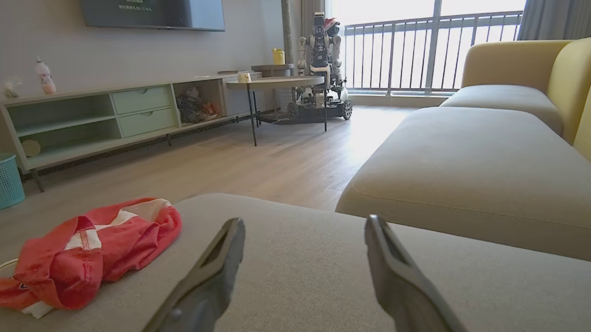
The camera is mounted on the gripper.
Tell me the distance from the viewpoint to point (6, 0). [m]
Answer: 1.763
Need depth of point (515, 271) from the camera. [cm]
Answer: 30.5
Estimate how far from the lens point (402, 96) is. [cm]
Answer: 387.0
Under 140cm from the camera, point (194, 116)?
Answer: no
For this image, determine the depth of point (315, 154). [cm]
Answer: 211.3
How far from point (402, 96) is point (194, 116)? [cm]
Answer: 257.5
